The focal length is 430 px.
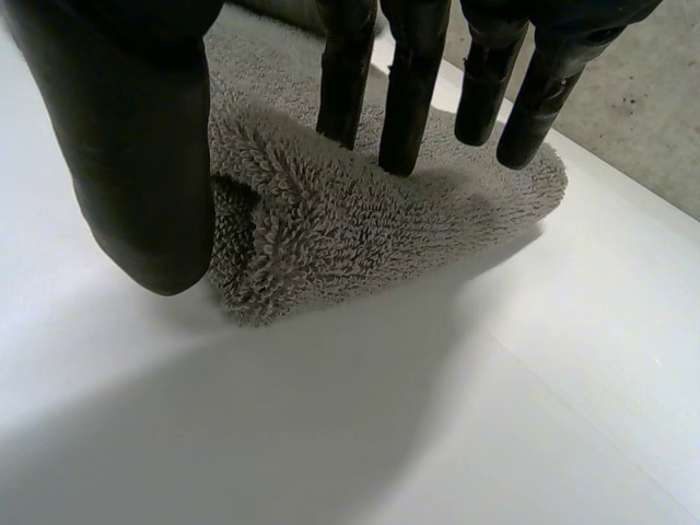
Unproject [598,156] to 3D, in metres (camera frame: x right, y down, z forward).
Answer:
(0.350, -0.142, 0.593)

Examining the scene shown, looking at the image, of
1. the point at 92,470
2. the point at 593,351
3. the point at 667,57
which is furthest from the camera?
the point at 667,57

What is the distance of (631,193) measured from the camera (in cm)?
50.9

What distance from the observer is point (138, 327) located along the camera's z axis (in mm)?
185

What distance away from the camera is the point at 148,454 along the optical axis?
0.156m

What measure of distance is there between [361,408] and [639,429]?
0.166 meters

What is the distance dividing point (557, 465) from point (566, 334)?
0.292ft

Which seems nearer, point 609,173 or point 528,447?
point 528,447

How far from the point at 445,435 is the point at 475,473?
0.019 m

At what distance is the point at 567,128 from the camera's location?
60.9 cm

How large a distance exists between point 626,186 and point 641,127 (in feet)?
0.321

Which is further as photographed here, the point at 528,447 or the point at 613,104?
the point at 613,104

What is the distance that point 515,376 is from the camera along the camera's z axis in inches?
9.22

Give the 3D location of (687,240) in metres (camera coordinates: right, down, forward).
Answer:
(0.357, -0.020, 0.447)

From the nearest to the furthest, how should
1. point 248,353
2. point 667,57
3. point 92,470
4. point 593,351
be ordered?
point 92,470 < point 248,353 < point 593,351 < point 667,57

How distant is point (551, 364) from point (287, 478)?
0.547ft

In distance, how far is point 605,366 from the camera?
0.859 ft

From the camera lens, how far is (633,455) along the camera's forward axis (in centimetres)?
22.6

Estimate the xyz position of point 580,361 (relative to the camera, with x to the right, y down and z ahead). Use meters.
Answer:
(0.141, 0.062, 0.257)

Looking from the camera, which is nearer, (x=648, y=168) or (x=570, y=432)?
(x=570, y=432)

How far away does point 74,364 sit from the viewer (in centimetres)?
16.7

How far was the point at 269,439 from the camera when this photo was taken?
0.171 m

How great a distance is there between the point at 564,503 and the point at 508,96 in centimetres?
59.3
